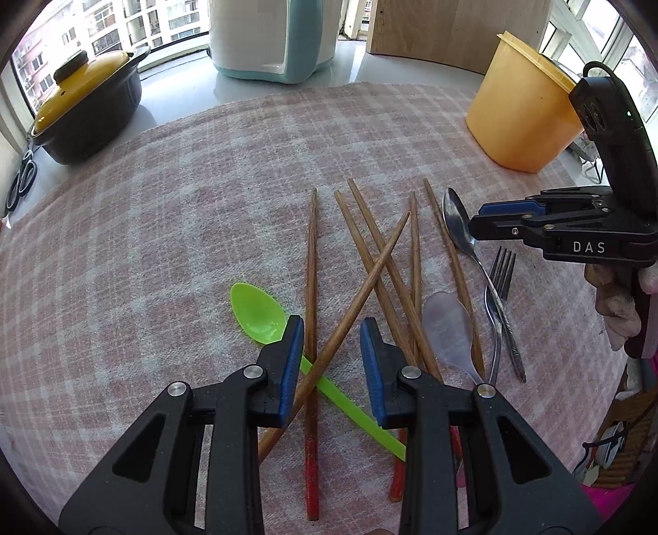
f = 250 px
Q1. Check whether the point at (299, 390) lies at a greater depth than the point at (179, 240).
A1. No.

Q2. What's the camera's distance to the point at (434, 345)?
A2. 142 mm.

Q3. What is the distance between the point at (205, 301) and the point at (361, 282), measured point to point?
A3. 97 mm.

Q4. Q: distance between the point at (434, 345) and the point at (179, 240)?
A4. 181 mm.

Q5. the depth at the point at (361, 282)?
A5. 156 mm.

Q6. Is the distance from the camera to the point at (205, 301) smaller than the distance from the camera to the point at (159, 187)?
A6. Yes.

